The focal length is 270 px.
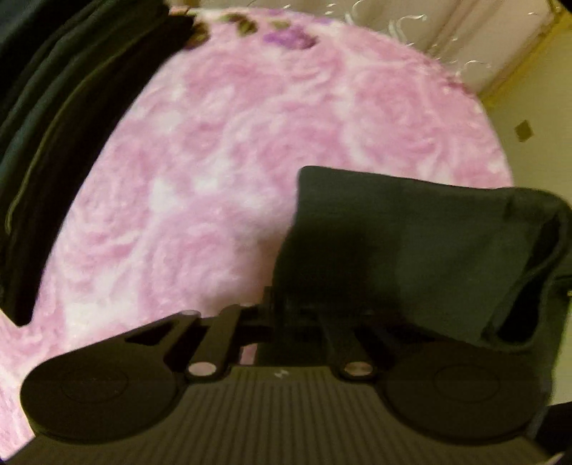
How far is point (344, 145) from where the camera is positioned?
0.209m

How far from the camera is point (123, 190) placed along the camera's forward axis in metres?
0.171

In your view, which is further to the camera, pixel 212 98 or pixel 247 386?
pixel 212 98

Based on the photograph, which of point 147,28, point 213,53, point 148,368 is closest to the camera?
point 148,368

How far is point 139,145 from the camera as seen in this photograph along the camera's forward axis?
0.593ft

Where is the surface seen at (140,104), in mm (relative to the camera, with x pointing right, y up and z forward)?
(-125, 108, 190)

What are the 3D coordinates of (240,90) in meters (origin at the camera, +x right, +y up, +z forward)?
(-0.037, 0.120, 0.208)

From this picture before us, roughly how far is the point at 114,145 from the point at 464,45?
3.666 feet

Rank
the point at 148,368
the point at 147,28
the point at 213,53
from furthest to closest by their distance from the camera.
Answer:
1. the point at 213,53
2. the point at 147,28
3. the point at 148,368

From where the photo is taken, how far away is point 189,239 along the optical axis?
0.171m

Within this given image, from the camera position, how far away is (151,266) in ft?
0.532

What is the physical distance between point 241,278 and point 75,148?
160mm

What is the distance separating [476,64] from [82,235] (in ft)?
4.047

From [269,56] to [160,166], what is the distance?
155 millimetres

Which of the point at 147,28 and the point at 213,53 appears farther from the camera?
the point at 213,53

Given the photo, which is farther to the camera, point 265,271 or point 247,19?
point 247,19

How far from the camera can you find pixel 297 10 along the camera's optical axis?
0.643 meters

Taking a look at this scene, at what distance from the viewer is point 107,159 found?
0.174 meters

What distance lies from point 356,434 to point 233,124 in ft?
0.681

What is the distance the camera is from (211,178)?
0.602 ft

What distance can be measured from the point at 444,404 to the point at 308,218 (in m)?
0.148

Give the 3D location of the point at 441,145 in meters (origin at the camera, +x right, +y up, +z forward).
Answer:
(0.165, 0.087, 0.232)

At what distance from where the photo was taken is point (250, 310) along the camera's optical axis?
10.0 cm
